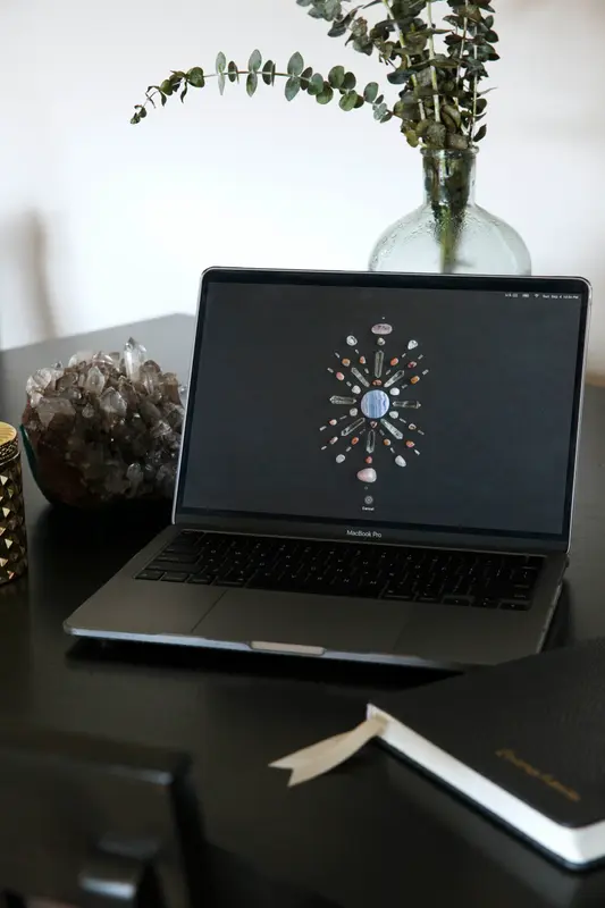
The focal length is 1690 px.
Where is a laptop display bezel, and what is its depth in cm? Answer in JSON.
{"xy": [370, 527], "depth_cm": 123.2}
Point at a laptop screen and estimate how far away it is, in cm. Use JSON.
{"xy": [386, 404], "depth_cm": 123.8}
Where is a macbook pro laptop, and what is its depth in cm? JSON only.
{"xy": [364, 469], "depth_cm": 123.9}
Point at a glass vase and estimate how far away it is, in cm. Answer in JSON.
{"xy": [451, 227], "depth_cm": 143.8}
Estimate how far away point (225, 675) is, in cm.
109.2
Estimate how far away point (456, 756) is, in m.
0.958
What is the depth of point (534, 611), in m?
1.117
